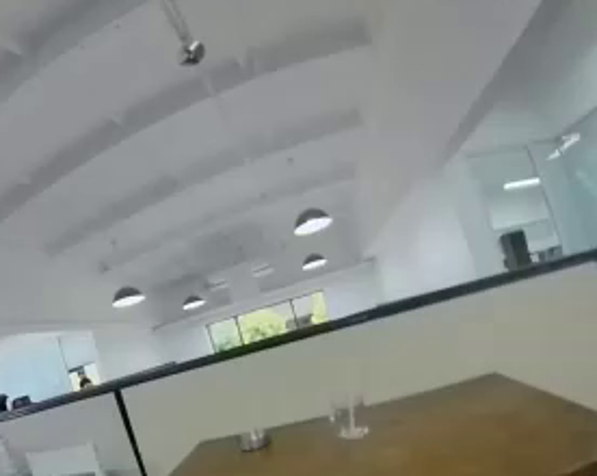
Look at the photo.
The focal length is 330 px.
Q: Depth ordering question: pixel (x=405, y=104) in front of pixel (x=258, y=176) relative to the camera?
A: Yes
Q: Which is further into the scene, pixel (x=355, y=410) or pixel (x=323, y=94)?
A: Pixel (x=323, y=94)
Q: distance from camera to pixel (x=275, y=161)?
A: 5.26 m
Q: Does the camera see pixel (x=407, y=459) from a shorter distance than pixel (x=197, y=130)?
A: Yes
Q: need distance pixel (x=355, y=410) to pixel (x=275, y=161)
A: 4.83 m
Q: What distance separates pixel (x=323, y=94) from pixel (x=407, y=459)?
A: 4.46 m
